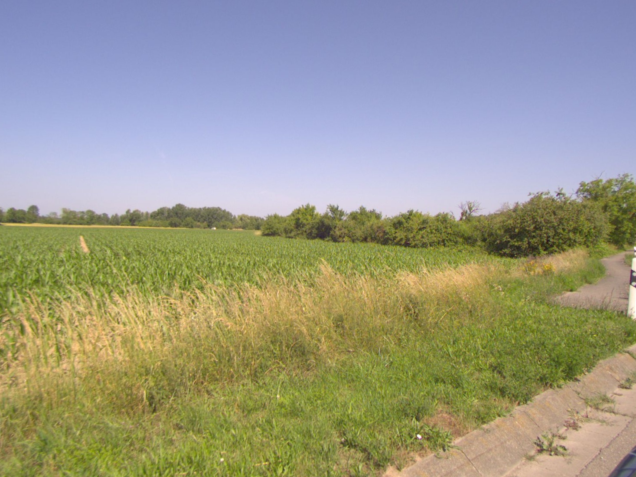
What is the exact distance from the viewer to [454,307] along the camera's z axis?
6795mm

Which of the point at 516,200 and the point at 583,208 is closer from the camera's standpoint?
the point at 583,208

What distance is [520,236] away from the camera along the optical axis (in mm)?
45297

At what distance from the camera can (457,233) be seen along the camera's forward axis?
55099mm

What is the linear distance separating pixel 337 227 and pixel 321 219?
555 centimetres

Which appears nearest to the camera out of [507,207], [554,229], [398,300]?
[398,300]

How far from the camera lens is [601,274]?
54.3 feet

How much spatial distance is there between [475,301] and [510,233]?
42557 millimetres

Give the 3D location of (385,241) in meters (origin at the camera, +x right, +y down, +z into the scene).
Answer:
(9.88, 0.48, 63.64)

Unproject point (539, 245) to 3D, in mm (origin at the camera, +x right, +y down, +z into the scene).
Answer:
(21521, 698, 43134)

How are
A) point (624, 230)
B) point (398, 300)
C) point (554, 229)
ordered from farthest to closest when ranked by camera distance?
point (624, 230) > point (554, 229) > point (398, 300)

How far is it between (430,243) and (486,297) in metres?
49.4

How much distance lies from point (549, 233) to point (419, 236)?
17073mm

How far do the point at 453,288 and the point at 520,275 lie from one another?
23.9 ft

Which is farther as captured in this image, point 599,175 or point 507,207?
point 599,175

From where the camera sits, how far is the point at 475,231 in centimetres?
5249

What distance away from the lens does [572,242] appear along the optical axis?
4111cm

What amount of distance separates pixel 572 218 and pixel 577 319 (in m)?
41.3

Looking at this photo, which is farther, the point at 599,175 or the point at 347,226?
the point at 347,226

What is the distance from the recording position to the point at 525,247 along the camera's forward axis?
43.9m

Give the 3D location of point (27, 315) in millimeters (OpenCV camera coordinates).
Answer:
(-4662, 1195, 6685)

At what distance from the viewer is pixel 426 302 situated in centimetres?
711

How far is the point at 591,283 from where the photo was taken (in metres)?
15.9
